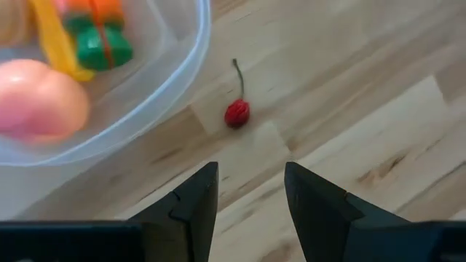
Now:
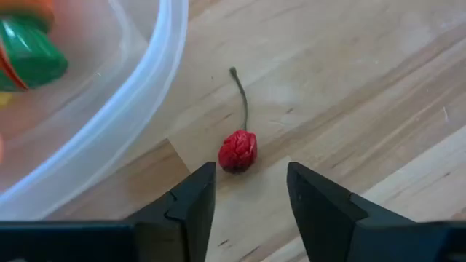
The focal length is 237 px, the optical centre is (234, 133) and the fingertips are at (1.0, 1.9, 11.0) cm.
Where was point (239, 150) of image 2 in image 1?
[238, 114]
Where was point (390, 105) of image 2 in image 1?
[342, 85]
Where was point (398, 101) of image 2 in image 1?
[347, 83]
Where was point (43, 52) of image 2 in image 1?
[125, 46]
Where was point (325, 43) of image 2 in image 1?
[299, 42]
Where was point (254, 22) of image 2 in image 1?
[251, 27]
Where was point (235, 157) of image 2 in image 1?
[235, 119]
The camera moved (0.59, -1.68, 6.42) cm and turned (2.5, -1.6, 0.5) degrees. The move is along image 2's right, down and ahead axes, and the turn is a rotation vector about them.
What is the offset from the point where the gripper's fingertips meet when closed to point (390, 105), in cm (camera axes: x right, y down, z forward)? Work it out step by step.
Match in image 1: (342, 85)
Lens distortion: small
Corrected for the turn = (342, 85) rotated by (-2.5, 1.6, -0.5) degrees = (349, 94)
Parallax in x = 349 − 390 = -41 px
Pixels from centre = 349 − 234 = 115 px
Depth = (focal length × move right − pixels from centre × move ahead) / parallax = (237 × 0.59 − 115 × 6.42) / (-41) = (139.83 − 738.3) / (-41) = -598.47 / (-41) = 14.6 cm
Right of the camera = (x − centre x) × depth / focal length = (390 − 234) × 14.6 / 237 = 9.6 cm
Down from the camera = (y − centre y) × depth / focal length = (105 − 133) × 14.6 / 237 = -1.7 cm
From the fingertips = (right, down, depth) − fingertips = (9.6, -1.7, 14.6) − (1.0, 1.9, 11.0) = (8.6, -3.6, 3.6) cm
Would closing now pinch that exact spot? no
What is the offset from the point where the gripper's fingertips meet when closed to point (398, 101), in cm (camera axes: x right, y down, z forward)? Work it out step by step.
Match in image 1: (347, 83)
Lens distortion: small
Corrected for the turn = (347, 83) rotated by (-2.5, 1.6, -0.5) degrees = (354, 92)
Parallax in x = 354 − 398 = -44 px
Pixels from centre = 354 − 234 = 120 px
Depth = (focal length × move right − pixels from centre × move ahead) / parallax = (237 × 0.59 − 120 × 6.42) / (-44) = (139.83 − 770.4) / (-44) = -630.57 / (-44) = 14.3 cm
Right of the camera = (x − centre x) × depth / focal length = (398 − 234) × 14.3 / 237 = 9.9 cm
Down from the camera = (y − centre y) × depth / focal length = (101 − 133) × 14.3 / 237 = -1.9 cm
From the fingertips = (right, down, depth) − fingertips = (9.9, -1.9, 14.3) − (1.0, 1.9, 11.0) = (8.9, -3.8, 3.3) cm
Would closing now pinch that exact spot? no
